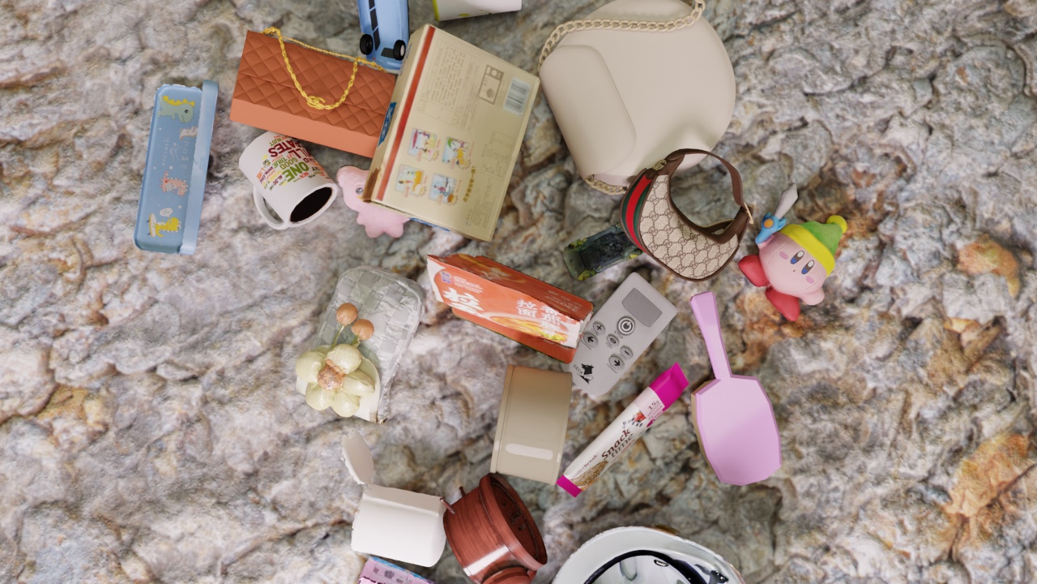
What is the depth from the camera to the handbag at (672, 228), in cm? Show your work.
Edge pixels: (636, 176), (738, 248)
Real size across the line of sight ≈ 14.5 cm
Size in the image = √((738 − 636)² + (248 − 176)²) = 125 px
Focal length ≈ 740 px
Depth = focal length × real size / size in the image = 740 × 14.5 / 125 = 85.8 cm
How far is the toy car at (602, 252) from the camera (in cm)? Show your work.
Edge pixels: (566, 267), (629, 239)
Real size across the line of sight ≈ 8.4 cm
Size in the image = √((629 − 566)² + (267 − 239)²) = 69 px
Depth = focal length × real size / size in the image = 740 × 8.4 / 69 = 90.1 cm
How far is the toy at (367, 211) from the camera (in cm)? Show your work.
Edge pixels: (338, 169), (398, 237)
Real size across the line of sight ≈ 10.9 cm
Size in the image = √((398 − 338)² + (237 − 169)²) = 91 px
Depth = focal length × real size / size in the image = 740 × 10.9 / 91 = 88.6 cm
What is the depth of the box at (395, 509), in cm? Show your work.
Edge pixels: (359, 434), (360, 553)
Real size across the line of sight ≈ 13.5 cm
Size in the image = √((360 − 359)² + (553 − 434)²) = 119 px
Depth = focal length × real size / size in the image = 740 × 13.5 / 119 = 83.9 cm
